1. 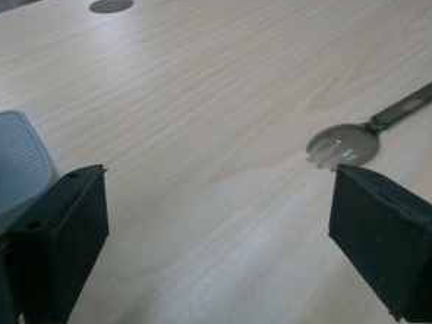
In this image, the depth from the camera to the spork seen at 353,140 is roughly 19.6 cm.
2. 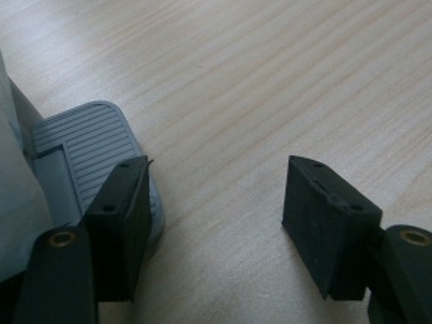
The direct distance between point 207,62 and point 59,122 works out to 8.1 cm.
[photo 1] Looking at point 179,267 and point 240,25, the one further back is point 240,25.
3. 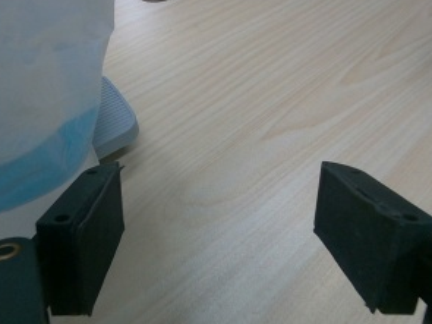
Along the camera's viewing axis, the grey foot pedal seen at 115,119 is 19.5 cm out.
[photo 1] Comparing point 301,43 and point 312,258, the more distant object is point 301,43.
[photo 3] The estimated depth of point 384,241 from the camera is 7.3 cm.
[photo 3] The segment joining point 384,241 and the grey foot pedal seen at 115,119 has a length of 16.4 cm.
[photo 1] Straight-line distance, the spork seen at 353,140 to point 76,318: 17.3 cm.
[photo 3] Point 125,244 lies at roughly 16.7 cm from the camera.
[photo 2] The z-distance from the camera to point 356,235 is 7.0 cm.
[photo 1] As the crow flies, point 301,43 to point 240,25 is 6.1 cm.
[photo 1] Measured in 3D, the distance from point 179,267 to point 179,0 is 31.0 cm.
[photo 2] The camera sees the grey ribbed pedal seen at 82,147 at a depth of 13.3 cm.
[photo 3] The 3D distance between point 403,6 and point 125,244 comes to 36.3 cm.
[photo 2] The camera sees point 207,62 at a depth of 17.0 cm.
